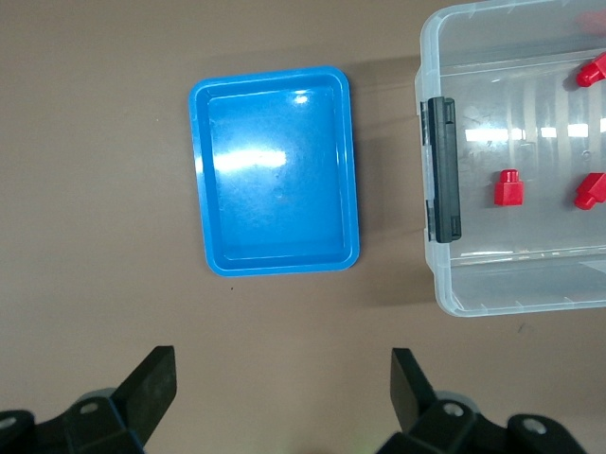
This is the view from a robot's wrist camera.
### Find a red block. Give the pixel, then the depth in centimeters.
x=508, y=187, 58 cm

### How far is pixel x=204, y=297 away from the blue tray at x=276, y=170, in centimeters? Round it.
Straight line: 27 cm.

